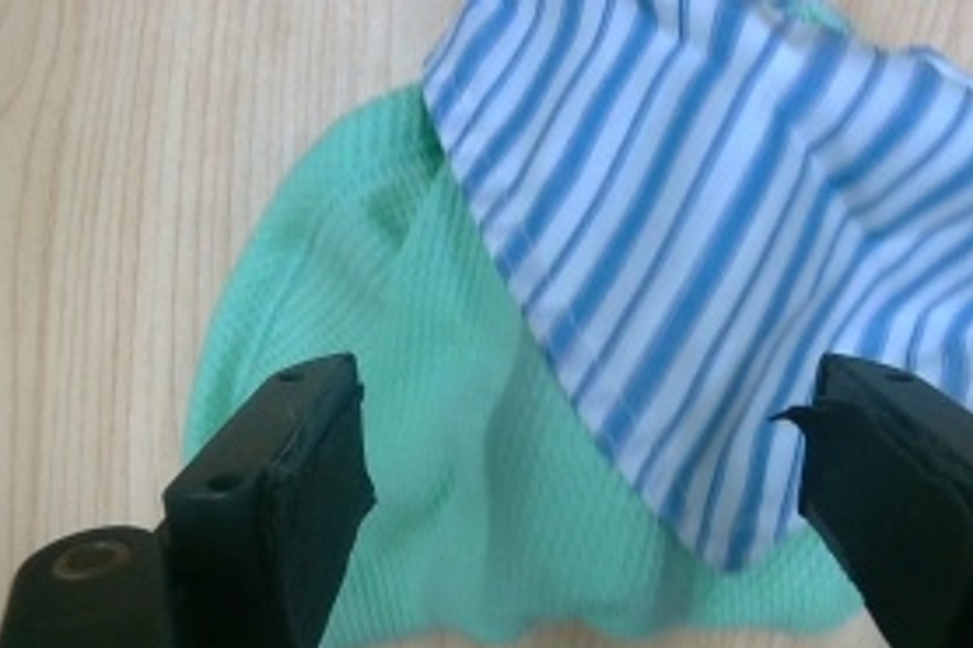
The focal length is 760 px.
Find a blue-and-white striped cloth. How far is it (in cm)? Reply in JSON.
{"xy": [764, 197], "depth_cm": 15.0}
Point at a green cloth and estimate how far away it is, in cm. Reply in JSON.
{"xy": [512, 541], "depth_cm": 17.2}
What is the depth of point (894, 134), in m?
0.141
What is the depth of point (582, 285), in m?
0.162
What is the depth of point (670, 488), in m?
0.164
